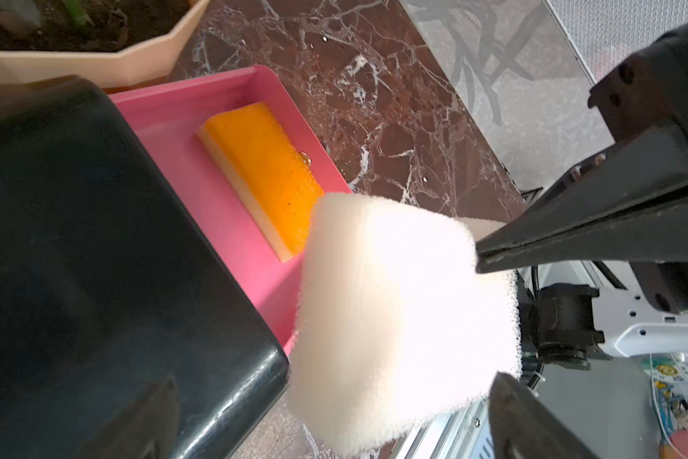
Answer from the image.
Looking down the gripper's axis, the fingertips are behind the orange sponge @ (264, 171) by 20 centimetres.
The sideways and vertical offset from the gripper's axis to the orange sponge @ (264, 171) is 5 centimetres left and 3 centimetres down.
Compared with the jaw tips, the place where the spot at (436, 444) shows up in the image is lower.
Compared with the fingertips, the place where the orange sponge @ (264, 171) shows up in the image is higher.
